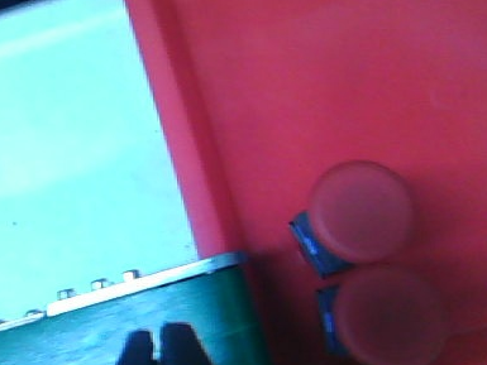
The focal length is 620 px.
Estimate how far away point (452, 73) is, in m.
0.30
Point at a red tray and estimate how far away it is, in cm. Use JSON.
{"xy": [310, 44], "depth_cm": 31.8}
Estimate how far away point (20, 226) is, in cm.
32.6
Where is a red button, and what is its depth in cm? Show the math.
Pixel: (361, 202)
Opposite edges: (311, 224), (411, 199)
Size in the image = sqrt((411 - 311)**2 + (224 - 199)**2) = 103 px
True size ~ 3.6 cm
Depth = focal length * true size / size in the image = 620 * 3.6 / 103 = 21.7 cm
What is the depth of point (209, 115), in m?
0.32
